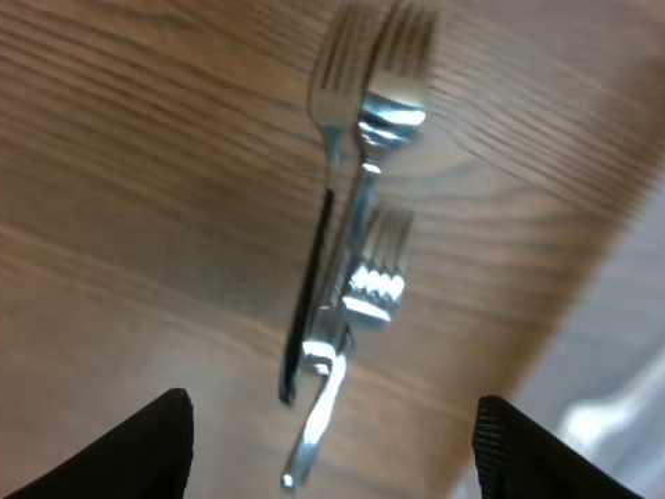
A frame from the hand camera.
Which is at a greater distance from the camera, pixel (11, 147) or pixel (136, 426)? Answer: pixel (11, 147)
how far away is pixel (536, 165) from the camera in this shot Answer: 22.1 centimetres
How far would I have to move to get from pixel (359, 449) to pixel (311, 144) in a straight line? Answer: 17.8 centimetres
Which object lies further away from the lens, pixel (311, 144) or pixel (359, 449)? Answer: pixel (359, 449)
Checking: how far is pixel (470, 254) from pixel (536, 165)? Answer: 5.4 centimetres
Pixel (416, 273) — depth? Answer: 23.5 centimetres
